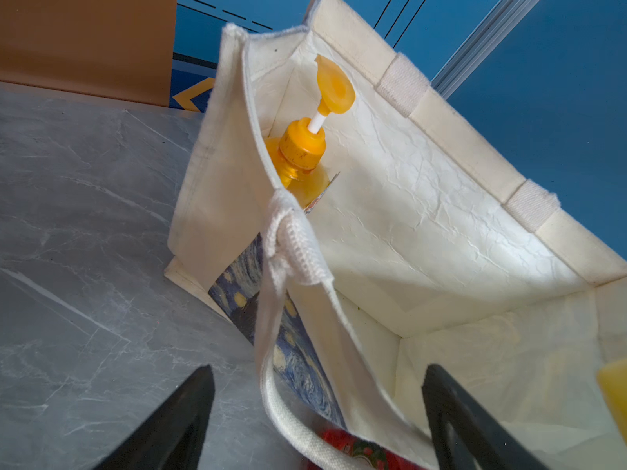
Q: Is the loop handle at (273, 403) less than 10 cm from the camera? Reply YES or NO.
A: NO
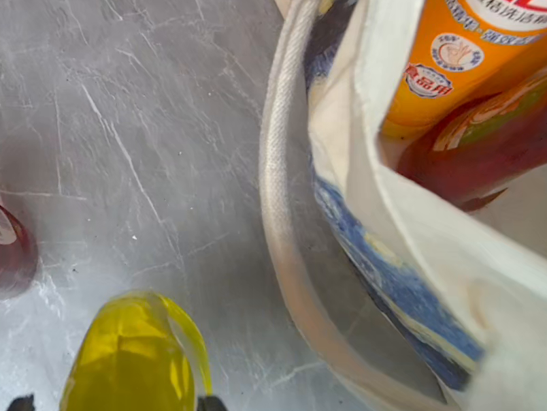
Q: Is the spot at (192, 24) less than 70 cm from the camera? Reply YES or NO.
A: YES
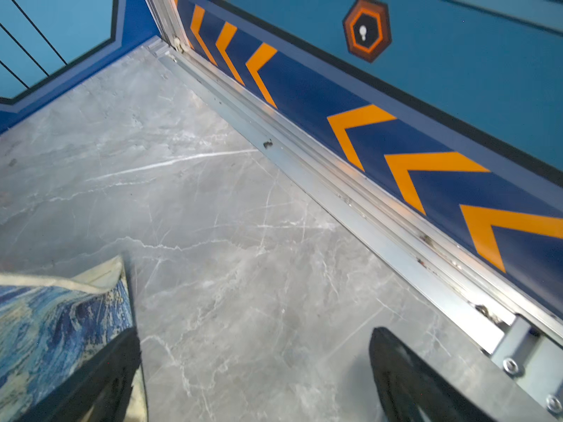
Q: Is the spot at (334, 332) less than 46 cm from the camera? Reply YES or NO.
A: YES
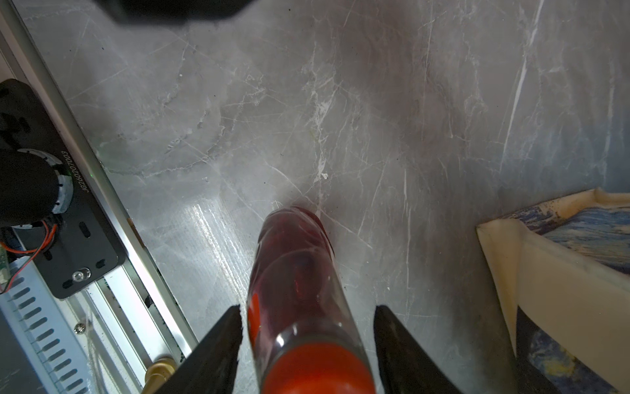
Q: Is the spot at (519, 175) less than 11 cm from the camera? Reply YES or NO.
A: NO
